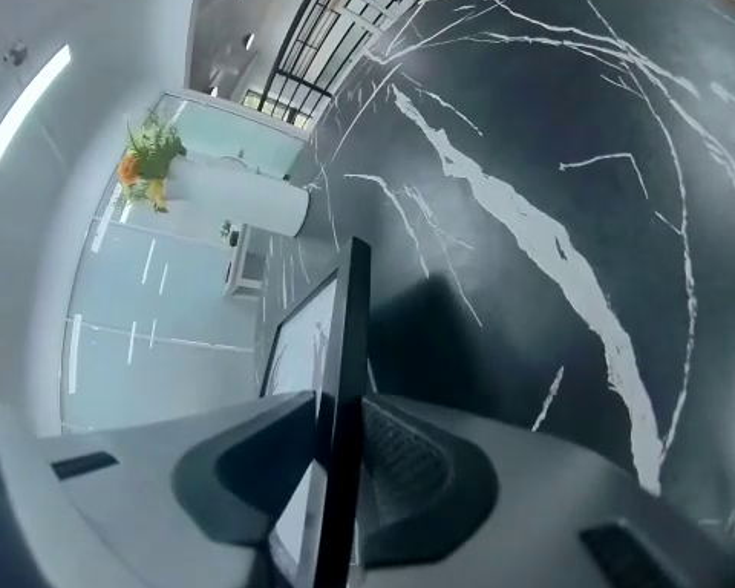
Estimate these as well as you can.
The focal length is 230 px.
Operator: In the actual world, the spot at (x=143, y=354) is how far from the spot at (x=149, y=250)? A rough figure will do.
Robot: approximately 1.1m
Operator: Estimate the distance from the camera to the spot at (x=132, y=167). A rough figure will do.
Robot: approximately 0.2m
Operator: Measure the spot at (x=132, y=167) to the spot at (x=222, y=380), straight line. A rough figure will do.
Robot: approximately 2.7m
